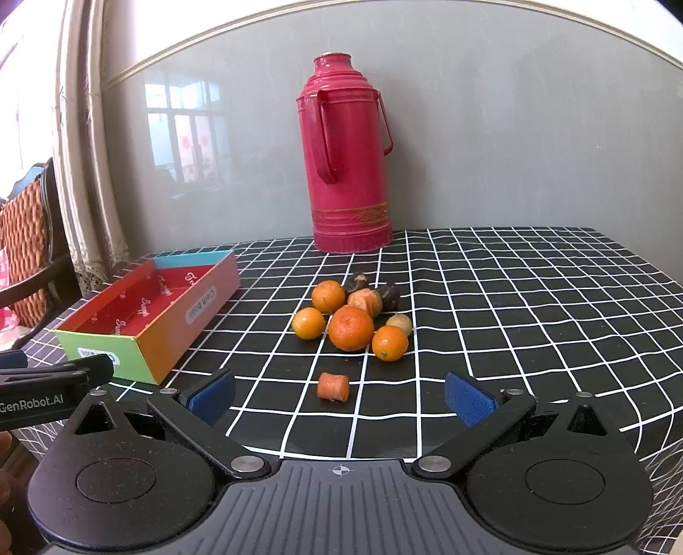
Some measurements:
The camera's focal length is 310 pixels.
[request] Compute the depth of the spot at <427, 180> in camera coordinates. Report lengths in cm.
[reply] approx. 59.6 centimetres
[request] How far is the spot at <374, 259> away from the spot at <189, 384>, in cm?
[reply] approx. 33.1 centimetres
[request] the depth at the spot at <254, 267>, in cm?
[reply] approx. 53.2 centimetres
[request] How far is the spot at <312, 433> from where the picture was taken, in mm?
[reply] approx. 206 millimetres
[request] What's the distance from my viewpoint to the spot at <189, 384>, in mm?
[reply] approx. 264 millimetres
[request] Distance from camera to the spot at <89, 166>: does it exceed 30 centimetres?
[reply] yes
